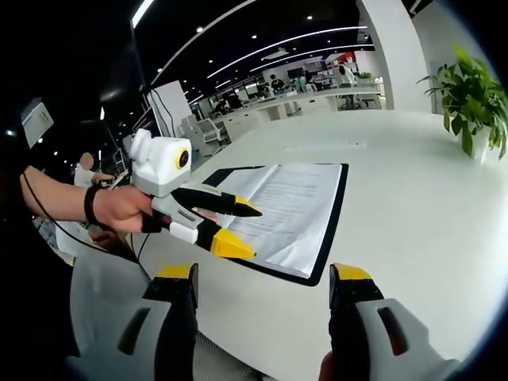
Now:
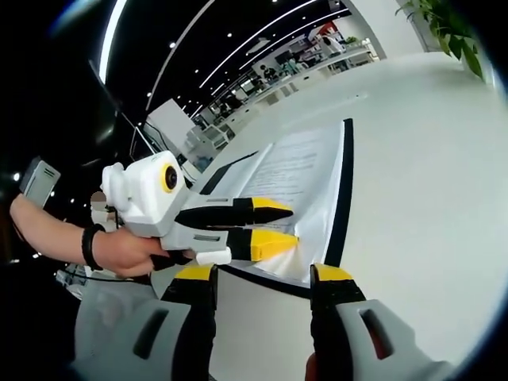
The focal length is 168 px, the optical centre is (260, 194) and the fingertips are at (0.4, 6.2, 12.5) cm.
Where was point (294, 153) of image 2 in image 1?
[297, 181]
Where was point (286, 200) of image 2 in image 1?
[288, 216]
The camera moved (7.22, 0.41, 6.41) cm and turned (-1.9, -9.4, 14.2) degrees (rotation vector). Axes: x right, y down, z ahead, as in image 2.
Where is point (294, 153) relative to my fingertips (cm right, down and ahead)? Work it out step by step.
Match in image 1: (297, 181)
Lens distortion: small
With the camera's turn undone = (297, 181) rotated by (1.9, 9.4, -14.2) degrees = (322, 162)
Disparity in x = 322 − 294 = 28 px
Pixels from centre = 322 − 260 = 62 px
Depth = (focal length × move right − pixels from centre × move ahead) ÷ disparity = (168 × 7.22 − 62 × 6.41) ÷ 28 = (1212.96 − 397.42) ÷ 28 = 815.54 ÷ 28 = 29.1 cm
Right of the camera ≈ 6.2 cm
Down from the camera ≈ -7.3 cm
From the fingertips = (right, down, depth) − fingertips = (6.2, -7.3, 29.1) − (0.4, 6.2, 12.5) = (5.8, -13.5, 16.6) cm
Between the fingers? no
